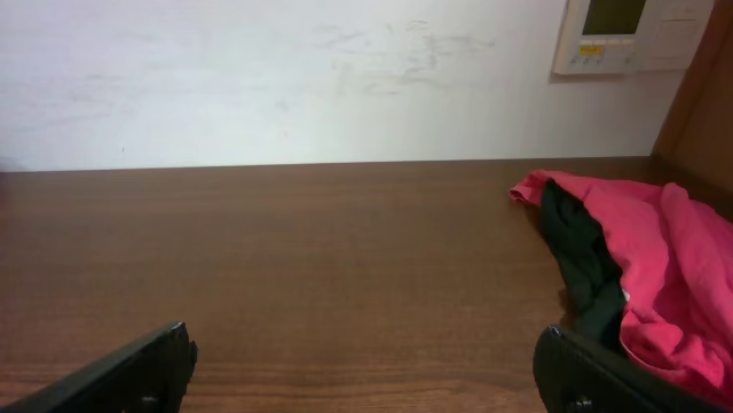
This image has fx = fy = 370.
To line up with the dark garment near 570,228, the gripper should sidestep right.
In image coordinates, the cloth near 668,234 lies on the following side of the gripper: right.
